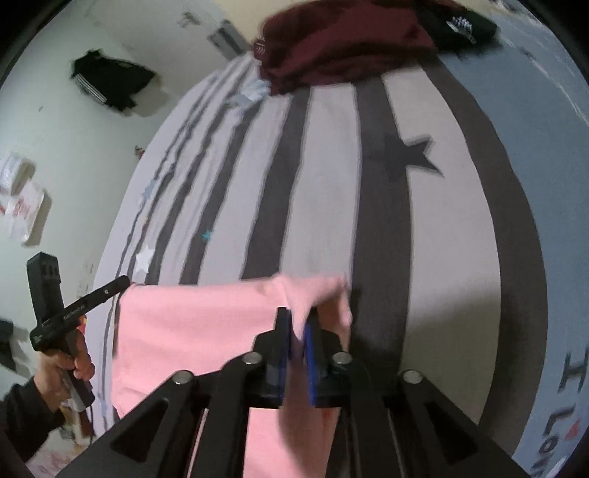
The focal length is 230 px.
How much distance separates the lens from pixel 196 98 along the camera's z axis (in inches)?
24.93

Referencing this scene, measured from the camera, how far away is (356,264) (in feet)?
0.529

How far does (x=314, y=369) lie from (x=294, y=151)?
22.9 cm

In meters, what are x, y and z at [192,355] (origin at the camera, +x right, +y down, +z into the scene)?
(-0.092, 0.091, 0.173)

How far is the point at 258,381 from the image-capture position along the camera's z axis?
71mm

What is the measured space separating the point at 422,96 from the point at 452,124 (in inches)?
2.41

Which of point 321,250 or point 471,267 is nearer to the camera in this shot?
point 471,267

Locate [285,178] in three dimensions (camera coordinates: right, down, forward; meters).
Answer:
(-0.011, -0.079, 0.230)

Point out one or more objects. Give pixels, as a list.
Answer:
- black garment (464,22)
- dark sleeve (22,415)

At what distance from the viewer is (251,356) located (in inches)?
3.11

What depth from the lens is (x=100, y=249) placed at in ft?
4.513

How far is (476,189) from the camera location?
0.431ft

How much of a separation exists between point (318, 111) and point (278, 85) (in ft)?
0.408

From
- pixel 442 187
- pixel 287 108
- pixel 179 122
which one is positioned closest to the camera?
pixel 442 187

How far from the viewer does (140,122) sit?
1.623 metres

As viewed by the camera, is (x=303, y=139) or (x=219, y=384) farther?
(x=303, y=139)

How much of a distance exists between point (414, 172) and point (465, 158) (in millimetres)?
53

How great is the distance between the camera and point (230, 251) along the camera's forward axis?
23.1cm
